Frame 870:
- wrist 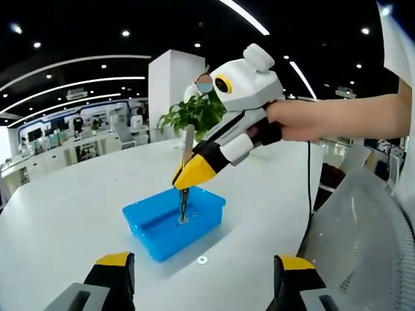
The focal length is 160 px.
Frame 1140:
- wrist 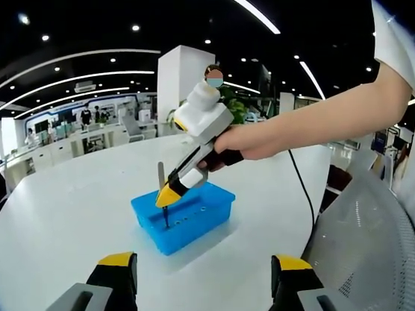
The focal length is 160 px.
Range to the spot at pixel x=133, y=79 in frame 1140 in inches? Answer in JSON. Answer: {"value_in": 167.6}
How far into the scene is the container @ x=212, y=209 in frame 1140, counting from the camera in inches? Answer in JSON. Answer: {"value_in": 9.9}
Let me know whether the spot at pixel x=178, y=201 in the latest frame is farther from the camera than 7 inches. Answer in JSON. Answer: {"value": true}
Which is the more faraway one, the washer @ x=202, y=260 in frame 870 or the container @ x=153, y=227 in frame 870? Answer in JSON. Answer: {"value": "container"}
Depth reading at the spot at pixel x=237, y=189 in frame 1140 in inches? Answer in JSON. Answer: {"value_in": 16.8}
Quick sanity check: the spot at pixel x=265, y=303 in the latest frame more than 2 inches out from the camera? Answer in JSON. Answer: {"value": true}
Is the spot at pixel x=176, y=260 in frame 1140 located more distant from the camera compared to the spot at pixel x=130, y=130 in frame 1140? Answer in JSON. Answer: {"value": false}
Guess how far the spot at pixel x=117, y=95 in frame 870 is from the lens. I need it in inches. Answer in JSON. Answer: {"value_in": 167.7}
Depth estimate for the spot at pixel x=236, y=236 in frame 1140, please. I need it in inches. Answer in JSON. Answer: {"value_in": 9.9}
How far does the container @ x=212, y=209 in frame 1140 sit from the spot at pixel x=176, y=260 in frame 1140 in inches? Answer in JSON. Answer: {"value_in": 4.1}
